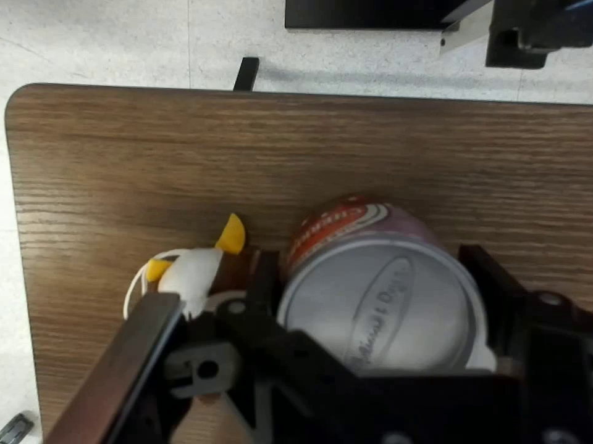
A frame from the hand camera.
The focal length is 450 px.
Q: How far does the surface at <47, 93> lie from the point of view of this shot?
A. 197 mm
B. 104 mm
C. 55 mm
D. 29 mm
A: A. 197 mm
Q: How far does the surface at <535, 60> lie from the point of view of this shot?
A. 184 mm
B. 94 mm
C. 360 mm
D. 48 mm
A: A. 184 mm
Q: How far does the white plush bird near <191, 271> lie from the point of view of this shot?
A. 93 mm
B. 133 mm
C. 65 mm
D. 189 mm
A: D. 189 mm
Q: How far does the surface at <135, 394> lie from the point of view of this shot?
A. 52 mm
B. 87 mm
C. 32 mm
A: B. 87 mm
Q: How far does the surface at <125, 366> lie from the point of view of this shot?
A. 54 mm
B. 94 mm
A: B. 94 mm
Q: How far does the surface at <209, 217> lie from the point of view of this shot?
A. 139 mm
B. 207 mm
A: B. 207 mm
